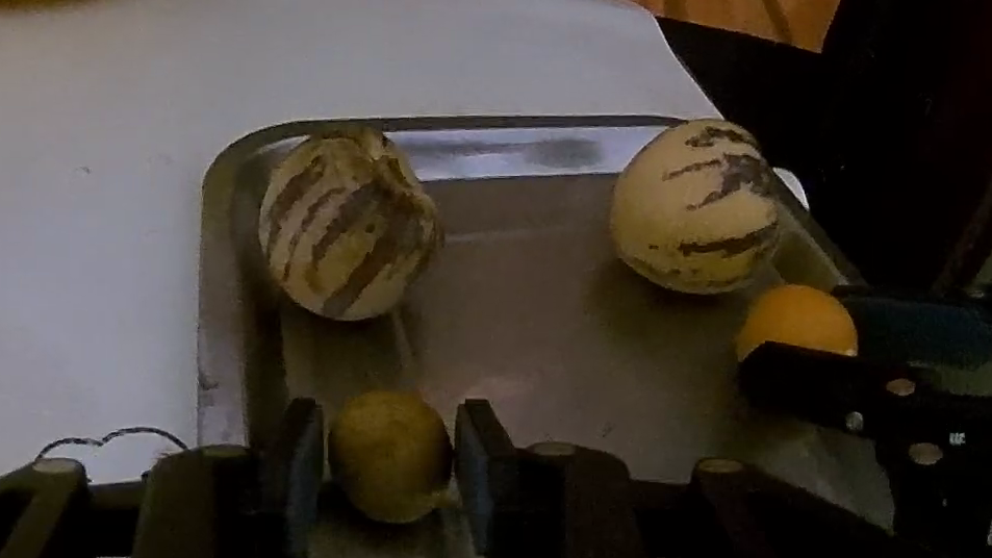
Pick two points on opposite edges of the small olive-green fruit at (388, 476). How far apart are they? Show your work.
Actual size: about 2.9 cm
Endpoints: (388, 389), (388, 524)
Apparent size = 524 - 389 = 135 px
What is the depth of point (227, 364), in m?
0.180
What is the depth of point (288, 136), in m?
0.262
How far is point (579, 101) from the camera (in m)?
0.349
